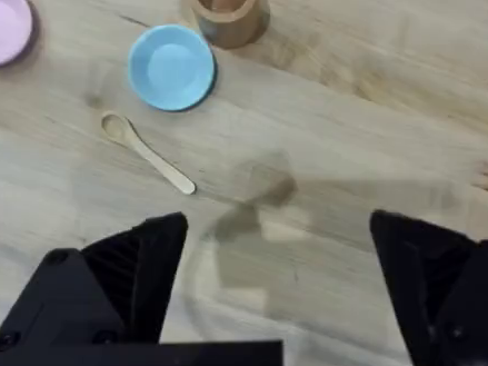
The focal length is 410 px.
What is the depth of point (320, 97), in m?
0.389
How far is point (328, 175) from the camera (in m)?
0.388
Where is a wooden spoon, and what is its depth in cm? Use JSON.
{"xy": [149, 152], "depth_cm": 38.2}
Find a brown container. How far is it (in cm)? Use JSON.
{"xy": [231, 16], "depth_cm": 32.9}
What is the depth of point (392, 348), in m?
0.388
